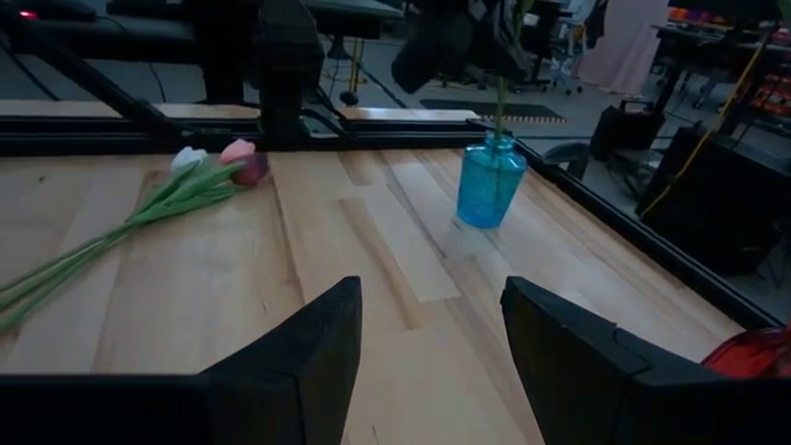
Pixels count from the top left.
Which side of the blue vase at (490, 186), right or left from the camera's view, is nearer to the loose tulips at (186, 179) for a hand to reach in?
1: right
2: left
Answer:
2
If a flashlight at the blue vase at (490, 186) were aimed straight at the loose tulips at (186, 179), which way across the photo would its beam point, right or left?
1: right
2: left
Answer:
2
